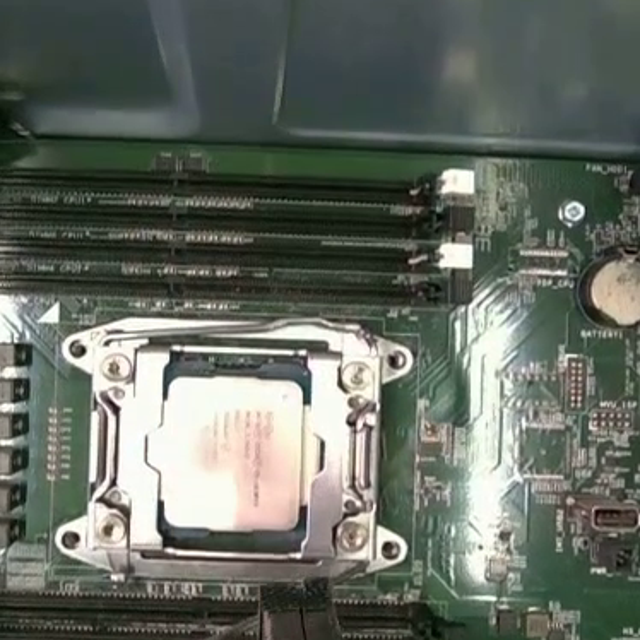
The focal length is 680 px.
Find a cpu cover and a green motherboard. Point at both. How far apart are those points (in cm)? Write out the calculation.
Cpu cover: at (361, 426), depth: about 19.5 cm
Green motherboard: at (534, 394), depth: about 20.3 cm
Gap across the image: about 5.4 cm
Depth gap = 20.3 - 19.5 = 0.8 cm
Distance = sqrt(gap across the image^2 + depth gap^2) = sqrt(5.4^2 + 0.8^2) = 5.5 cm
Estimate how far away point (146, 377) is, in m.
0.194
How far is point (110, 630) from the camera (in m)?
0.196
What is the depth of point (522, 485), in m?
0.202
